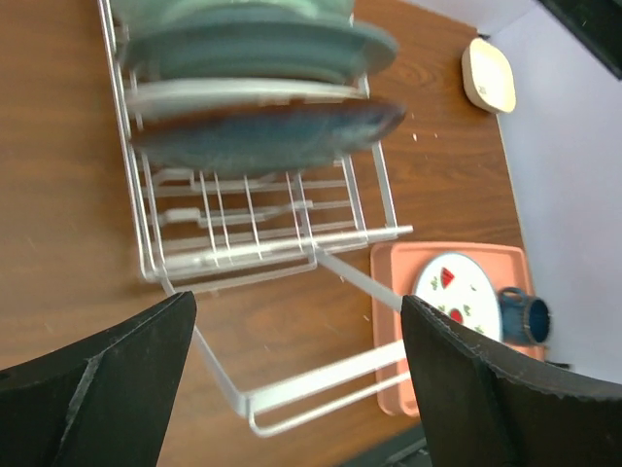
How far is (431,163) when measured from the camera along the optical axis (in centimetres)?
65.1

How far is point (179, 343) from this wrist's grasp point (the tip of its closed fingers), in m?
0.04

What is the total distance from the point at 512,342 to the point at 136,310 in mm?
564

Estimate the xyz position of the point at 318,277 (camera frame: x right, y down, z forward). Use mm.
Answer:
(1, 53, 489)

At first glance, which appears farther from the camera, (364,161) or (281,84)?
(364,161)

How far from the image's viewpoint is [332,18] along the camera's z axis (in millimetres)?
226

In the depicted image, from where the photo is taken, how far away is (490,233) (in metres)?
0.71

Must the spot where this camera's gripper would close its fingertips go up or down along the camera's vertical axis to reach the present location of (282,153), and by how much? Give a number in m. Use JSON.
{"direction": "up", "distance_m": 0.079}

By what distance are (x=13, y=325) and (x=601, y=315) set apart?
0.90 metres

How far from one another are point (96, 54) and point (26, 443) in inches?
17.25

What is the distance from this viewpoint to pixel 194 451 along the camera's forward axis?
377 millimetres

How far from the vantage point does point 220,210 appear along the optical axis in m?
0.43

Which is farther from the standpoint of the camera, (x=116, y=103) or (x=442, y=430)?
(x=116, y=103)

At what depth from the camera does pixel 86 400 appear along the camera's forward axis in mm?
77

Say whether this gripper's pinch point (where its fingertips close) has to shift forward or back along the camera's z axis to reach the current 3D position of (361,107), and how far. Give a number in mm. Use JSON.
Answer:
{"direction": "forward", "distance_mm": 80}

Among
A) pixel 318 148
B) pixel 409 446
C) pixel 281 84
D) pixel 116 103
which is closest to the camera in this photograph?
pixel 281 84

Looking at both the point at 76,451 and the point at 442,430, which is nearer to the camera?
the point at 76,451

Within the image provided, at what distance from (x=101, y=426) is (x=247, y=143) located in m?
0.17

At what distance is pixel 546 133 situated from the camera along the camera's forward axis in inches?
30.35

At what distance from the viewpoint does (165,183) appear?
1.333 ft

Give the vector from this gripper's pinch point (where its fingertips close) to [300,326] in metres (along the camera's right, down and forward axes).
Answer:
(-0.012, 0.085, 0.316)

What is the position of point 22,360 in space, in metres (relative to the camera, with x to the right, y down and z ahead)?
(-0.250, 0.105, 0.318)

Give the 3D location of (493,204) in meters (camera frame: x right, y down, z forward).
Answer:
(0.340, -0.062, 0.728)

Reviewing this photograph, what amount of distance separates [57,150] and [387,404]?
1.569ft

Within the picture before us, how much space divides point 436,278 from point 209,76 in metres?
0.44

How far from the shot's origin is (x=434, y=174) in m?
0.65

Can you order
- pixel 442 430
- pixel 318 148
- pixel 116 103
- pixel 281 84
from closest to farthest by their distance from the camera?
pixel 442 430, pixel 281 84, pixel 318 148, pixel 116 103
